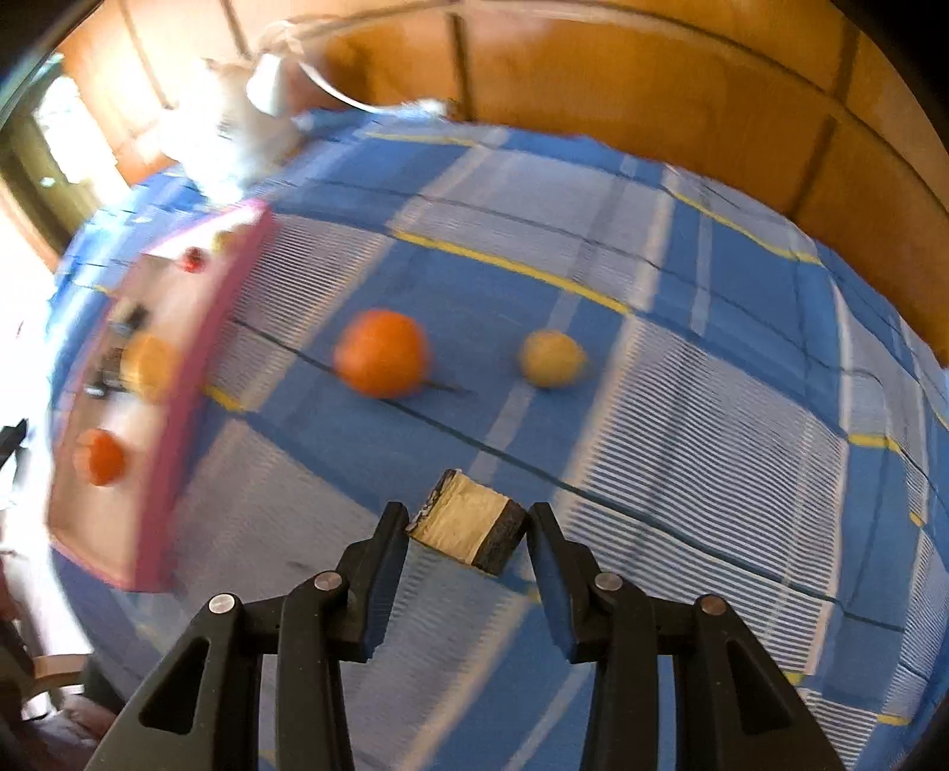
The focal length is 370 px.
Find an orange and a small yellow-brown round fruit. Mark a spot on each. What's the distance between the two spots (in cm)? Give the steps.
Orange: at (380, 357), depth: about 15.3 cm
Small yellow-brown round fruit: at (551, 357), depth: about 16.1 cm
Gap in the image plane: about 7.6 cm
Depth gap = 16.1 - 15.3 = 0.8 cm
Straight-line distance = sqrt(gap in the image plane^2 + depth gap^2) = sqrt(7.6^2 + 0.8^2) = 7.6 cm
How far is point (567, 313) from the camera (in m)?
0.190
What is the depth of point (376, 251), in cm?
22.5
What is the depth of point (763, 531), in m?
0.130
